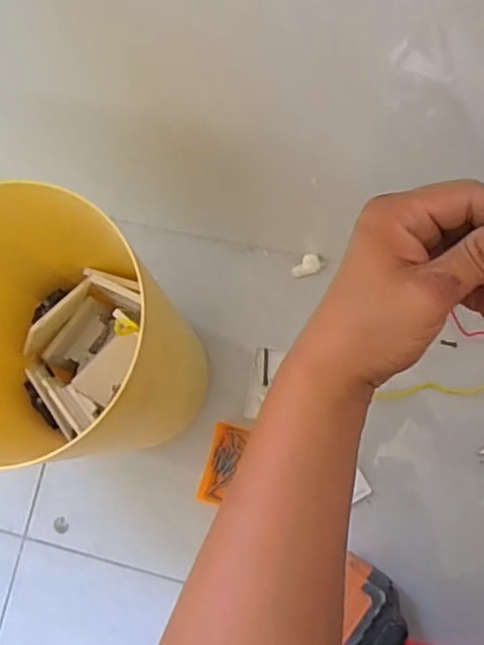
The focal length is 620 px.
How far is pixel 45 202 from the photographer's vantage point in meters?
0.637

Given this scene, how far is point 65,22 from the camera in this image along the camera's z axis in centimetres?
71.2

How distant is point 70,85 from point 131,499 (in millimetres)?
476

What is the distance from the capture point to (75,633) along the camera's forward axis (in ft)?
2.328

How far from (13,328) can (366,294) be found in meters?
0.432

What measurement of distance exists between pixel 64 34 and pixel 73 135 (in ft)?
0.358

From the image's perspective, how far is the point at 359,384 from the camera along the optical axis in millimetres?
326

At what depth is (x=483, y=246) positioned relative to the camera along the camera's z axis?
306mm

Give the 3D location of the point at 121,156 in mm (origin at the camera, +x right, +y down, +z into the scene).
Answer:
(-139, -190, 772)

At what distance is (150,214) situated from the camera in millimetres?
800

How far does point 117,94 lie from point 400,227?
51.2 centimetres

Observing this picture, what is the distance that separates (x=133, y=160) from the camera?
77.2 centimetres

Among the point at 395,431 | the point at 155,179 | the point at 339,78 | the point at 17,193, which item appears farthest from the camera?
the point at 395,431

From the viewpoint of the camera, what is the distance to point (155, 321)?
1.658 ft

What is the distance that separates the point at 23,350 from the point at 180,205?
0.258 metres

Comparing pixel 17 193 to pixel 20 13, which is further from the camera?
pixel 20 13

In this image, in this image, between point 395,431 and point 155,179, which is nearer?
point 155,179

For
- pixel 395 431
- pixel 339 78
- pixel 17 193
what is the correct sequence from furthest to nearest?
1. pixel 395 431
2. pixel 339 78
3. pixel 17 193

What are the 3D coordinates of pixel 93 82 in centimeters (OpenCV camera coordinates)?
(-16.1, -26.0, 74.1)

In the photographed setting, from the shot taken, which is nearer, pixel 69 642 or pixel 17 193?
pixel 17 193

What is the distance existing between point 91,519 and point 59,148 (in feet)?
1.476

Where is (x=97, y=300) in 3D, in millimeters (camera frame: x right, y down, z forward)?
(-160, -21, 722)

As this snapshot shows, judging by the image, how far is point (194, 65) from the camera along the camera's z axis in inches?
27.69
